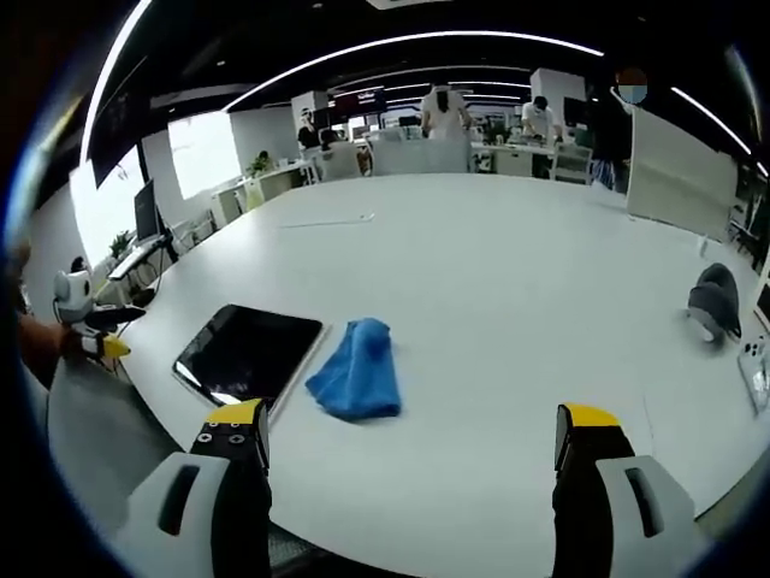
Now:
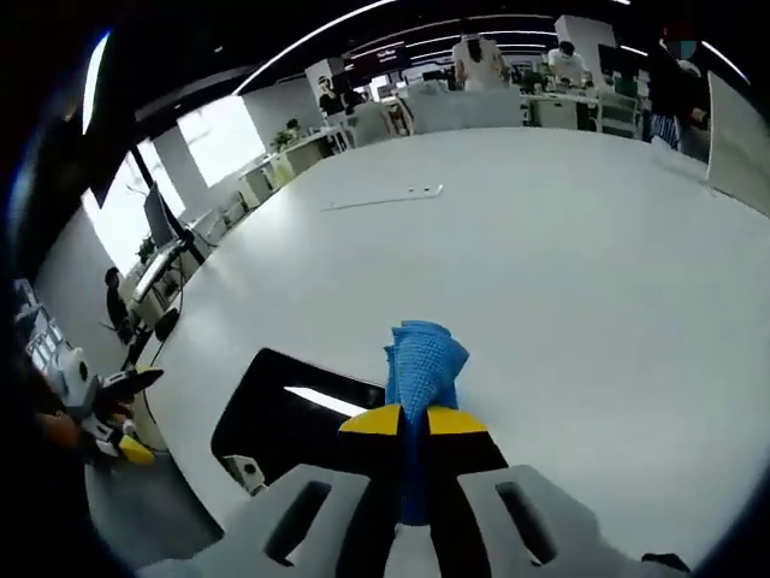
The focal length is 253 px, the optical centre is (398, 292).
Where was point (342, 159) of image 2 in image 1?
[309, 190]
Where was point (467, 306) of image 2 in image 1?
[366, 279]
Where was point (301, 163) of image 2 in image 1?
[272, 191]
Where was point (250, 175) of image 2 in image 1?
[224, 195]
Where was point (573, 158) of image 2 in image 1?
[492, 196]
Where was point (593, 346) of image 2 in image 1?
[448, 300]
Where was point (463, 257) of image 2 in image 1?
[373, 255]
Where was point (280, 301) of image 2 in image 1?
[246, 280]
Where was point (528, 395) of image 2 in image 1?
[393, 322]
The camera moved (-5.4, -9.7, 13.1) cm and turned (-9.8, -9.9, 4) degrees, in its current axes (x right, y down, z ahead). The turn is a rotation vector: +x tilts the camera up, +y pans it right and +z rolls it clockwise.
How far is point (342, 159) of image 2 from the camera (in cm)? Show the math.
Match in image 1: (309, 190)
Lens distortion: too large to triangulate
Estimated depth ≈ 92.2 cm
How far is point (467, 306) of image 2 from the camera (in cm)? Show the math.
Match in image 1: (366, 279)
Lens distortion: small
Corrected for the turn = (366, 279) rotated by (9.8, 9.9, -4) degrees = (407, 236)
Shift in y = 236 - 306 = -70 px
Pixels from centre = 236 - 292 = -56 px
Depth = (focal length · move down - pixels from centre · move ahead) / shift = (253 · (-9.7) - (-56) · 13.1) / (-70) = (-2454.1 - (-733.6)) / (-70) = -1720.5 / (-70) = 24.6 cm
